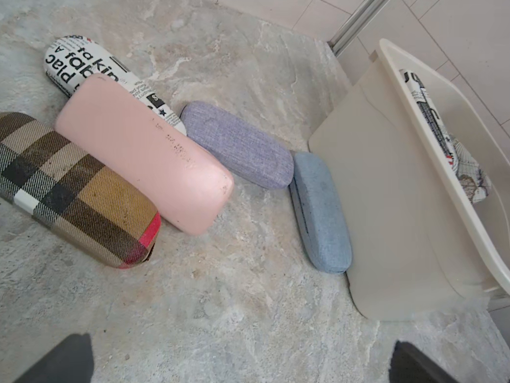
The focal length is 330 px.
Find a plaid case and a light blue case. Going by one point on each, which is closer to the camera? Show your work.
Plaid case: pixel (58, 187), depth ≈ 25.1 cm
Light blue case: pixel (320, 210), depth ≈ 40.5 cm
Comparison: 25.1 < 40.5
Closer: plaid case
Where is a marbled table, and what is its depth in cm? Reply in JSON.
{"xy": [245, 307], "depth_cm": 31.9}
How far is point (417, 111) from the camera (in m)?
0.360
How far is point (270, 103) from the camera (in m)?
0.531
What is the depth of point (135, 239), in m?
0.262
